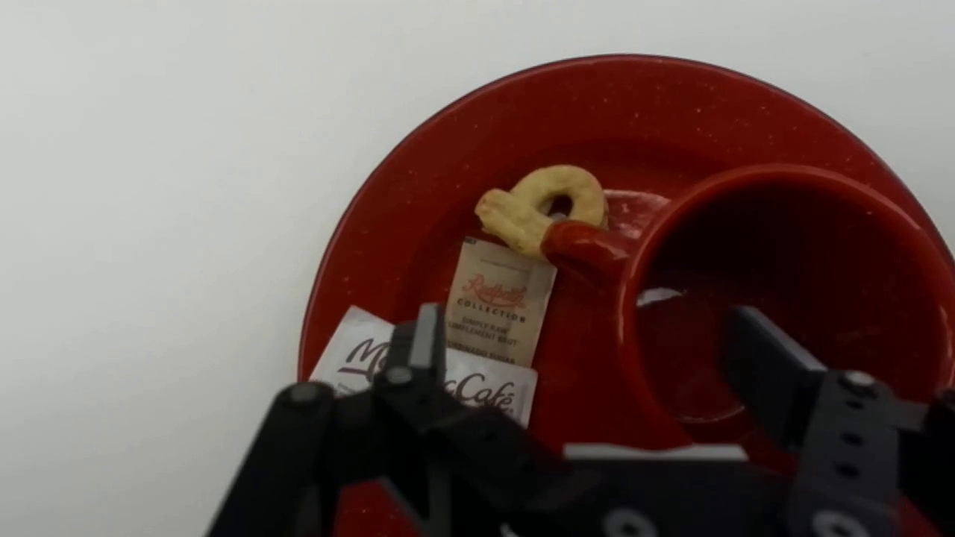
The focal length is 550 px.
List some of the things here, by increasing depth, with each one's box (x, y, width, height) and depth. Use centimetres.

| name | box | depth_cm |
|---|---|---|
| red mug | [542, 164, 413, 284] | 17.7 |
| white McCafe packet | [310, 306, 227, 121] | 22.4 |
| red plate | [298, 56, 647, 480] | 22.5 |
| brown sugar packet | [445, 237, 111, 130] | 23.1 |

